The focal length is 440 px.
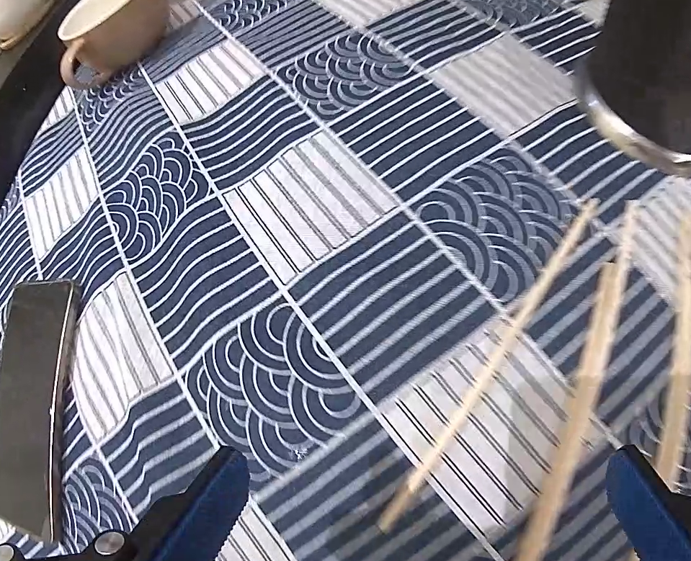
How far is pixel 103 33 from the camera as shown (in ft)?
0.933

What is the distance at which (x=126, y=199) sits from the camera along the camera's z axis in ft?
0.887

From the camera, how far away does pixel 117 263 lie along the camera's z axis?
0.251 metres

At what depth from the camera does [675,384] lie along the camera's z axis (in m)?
0.163

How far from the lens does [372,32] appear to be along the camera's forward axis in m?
0.287

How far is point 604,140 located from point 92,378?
0.330 meters

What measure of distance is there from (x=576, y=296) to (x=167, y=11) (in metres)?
0.406

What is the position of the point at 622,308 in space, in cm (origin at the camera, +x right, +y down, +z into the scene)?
(13.2, 1.1, 18.3)

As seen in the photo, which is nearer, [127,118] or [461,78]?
[461,78]

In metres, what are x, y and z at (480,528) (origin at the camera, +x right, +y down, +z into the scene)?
(0.055, 0.106, 0.161)

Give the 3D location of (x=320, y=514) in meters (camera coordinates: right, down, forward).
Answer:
(-0.014, 0.102, 0.177)

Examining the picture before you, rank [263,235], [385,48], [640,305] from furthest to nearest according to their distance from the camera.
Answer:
[385,48] > [263,235] > [640,305]

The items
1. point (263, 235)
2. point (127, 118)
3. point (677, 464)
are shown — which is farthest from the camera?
point (127, 118)

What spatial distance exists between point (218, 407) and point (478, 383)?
12.4 cm

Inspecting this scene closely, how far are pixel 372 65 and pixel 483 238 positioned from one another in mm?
147

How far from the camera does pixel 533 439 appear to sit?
0.560 feet

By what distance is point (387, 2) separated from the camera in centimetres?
30.0

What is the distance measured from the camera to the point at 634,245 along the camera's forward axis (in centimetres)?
19.3

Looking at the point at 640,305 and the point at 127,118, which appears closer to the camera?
the point at 640,305

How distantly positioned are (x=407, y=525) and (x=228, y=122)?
0.843 feet

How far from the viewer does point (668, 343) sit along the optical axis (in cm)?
17.1

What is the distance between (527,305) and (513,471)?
77 millimetres

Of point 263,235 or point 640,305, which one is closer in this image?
point 640,305
